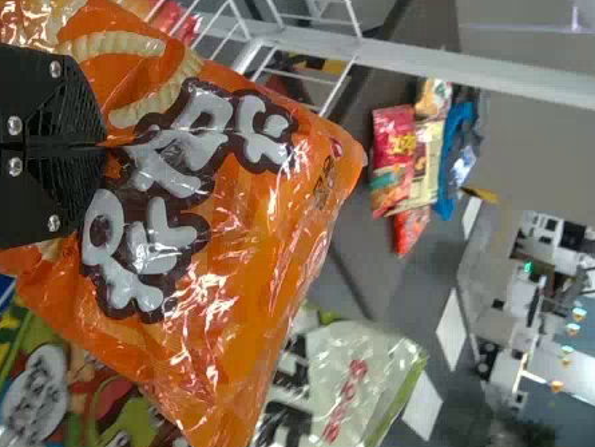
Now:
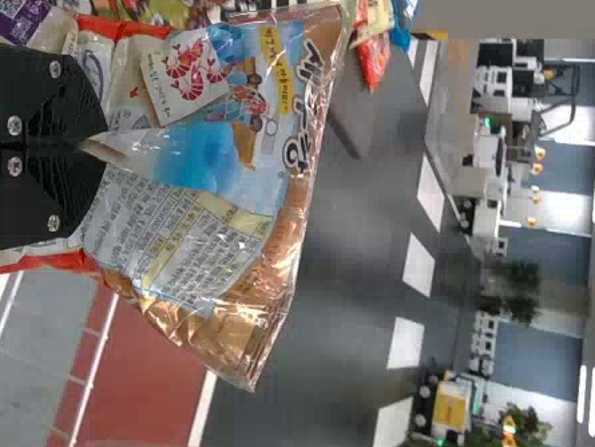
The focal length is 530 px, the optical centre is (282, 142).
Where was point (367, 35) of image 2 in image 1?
[405, 207]
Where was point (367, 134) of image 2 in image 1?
[386, 298]
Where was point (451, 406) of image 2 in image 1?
out of view
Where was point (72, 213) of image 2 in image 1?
on the gripper
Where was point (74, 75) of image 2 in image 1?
on the gripper
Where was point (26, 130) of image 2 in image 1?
on the gripper
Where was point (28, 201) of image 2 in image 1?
on the gripper
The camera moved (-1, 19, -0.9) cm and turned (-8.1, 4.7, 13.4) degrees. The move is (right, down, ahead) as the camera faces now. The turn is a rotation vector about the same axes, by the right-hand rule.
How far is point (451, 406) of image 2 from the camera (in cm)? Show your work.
Same point in image 1: out of view, so can't triangulate
Depth by eye ≈ 642.3 cm
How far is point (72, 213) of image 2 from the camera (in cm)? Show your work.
Same point in image 1: it moves with the camera, so can't triangulate
Depth by eye ≈ 14.1 cm
